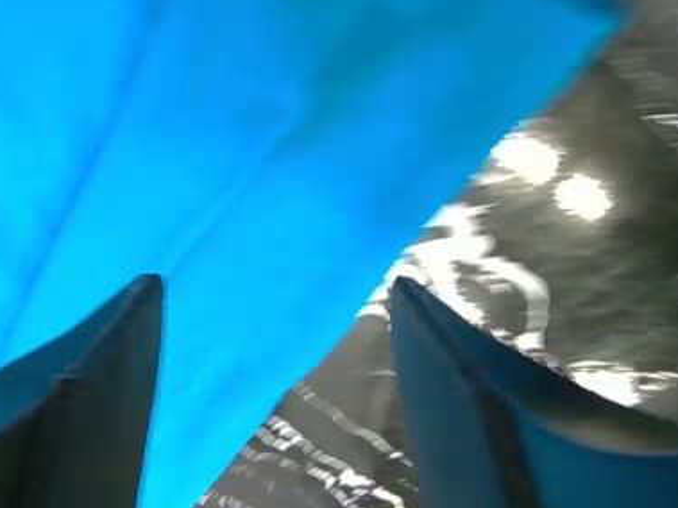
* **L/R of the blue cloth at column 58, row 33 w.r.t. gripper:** Left.
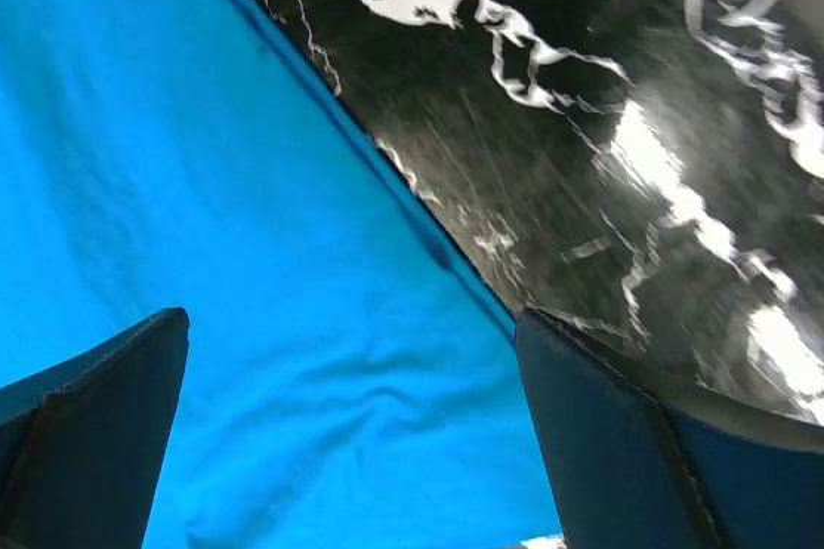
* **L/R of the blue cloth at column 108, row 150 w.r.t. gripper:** Left.
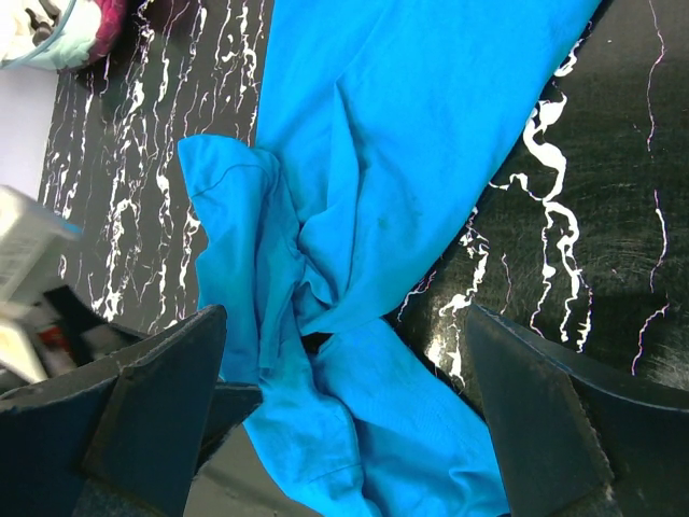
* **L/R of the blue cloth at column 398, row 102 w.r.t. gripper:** Right.
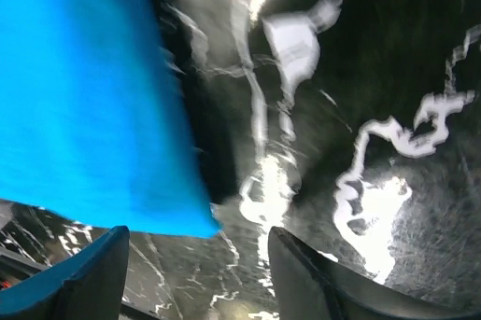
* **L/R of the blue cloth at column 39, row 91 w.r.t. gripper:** Left.
